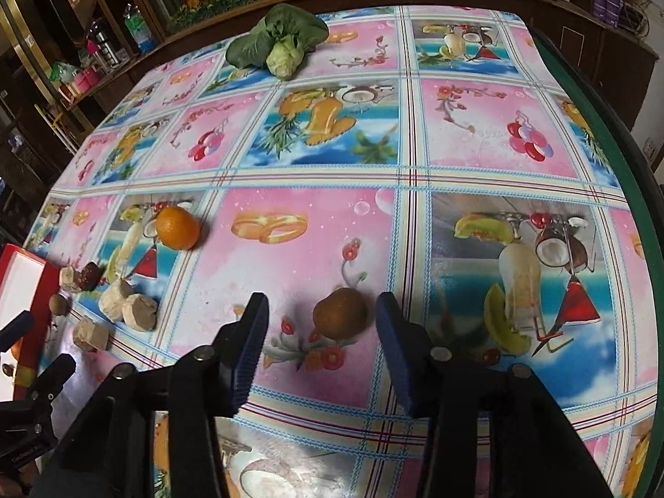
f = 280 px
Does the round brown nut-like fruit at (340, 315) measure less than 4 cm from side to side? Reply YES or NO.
YES.
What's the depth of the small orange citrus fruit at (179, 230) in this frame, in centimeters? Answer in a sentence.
The estimated depth of the small orange citrus fruit at (179, 230) from the camera is 16.5 cm.
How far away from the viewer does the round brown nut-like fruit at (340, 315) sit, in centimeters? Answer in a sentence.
The round brown nut-like fruit at (340, 315) appears at a camera distance of 11.9 cm.
